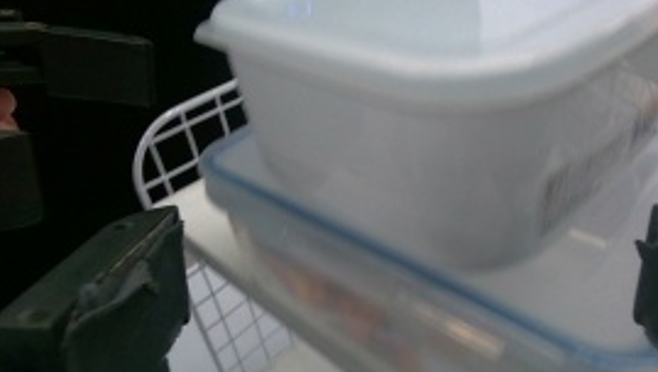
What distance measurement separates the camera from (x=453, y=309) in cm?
14.7

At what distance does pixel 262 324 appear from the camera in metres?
0.513

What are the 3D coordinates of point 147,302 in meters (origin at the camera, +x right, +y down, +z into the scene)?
(-0.027, 0.017, 0.081)

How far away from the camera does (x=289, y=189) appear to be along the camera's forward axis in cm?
20.3

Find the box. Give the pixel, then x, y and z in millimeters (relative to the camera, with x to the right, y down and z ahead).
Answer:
[436,321], at (32, 40, 155)

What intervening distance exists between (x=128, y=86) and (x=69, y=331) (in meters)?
0.152

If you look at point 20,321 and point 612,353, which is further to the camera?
point 612,353

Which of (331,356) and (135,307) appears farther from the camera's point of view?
(331,356)

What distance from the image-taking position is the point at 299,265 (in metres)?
0.209

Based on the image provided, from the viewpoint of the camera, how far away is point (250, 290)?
262mm

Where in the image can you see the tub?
(461, 91)

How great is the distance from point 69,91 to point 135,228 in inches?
5.50

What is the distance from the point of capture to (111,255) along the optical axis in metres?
0.076

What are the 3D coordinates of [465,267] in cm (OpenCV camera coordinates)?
(4.1, 2.5, 15.7)

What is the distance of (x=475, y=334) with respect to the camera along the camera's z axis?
14.5 centimetres

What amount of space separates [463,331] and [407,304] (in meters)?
0.019

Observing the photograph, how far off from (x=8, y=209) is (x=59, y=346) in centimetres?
7.8

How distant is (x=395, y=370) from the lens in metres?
0.198
